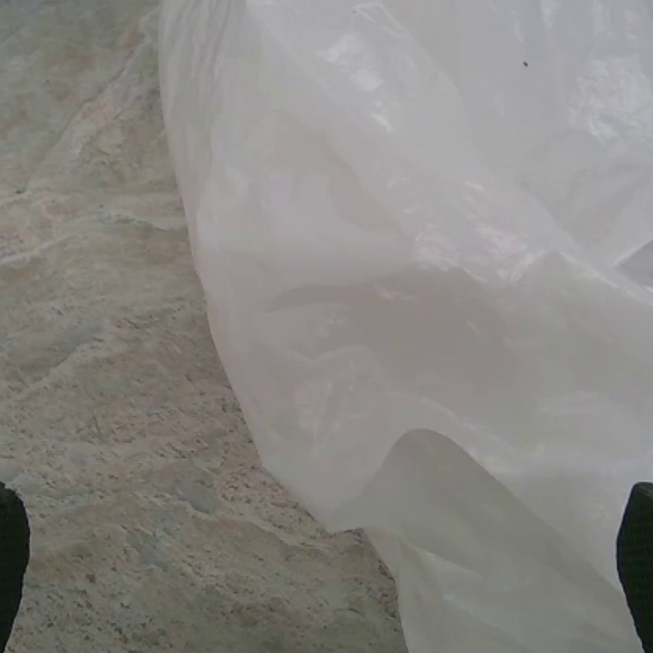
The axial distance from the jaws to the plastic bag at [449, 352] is 2 cm.
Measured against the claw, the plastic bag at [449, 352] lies right.
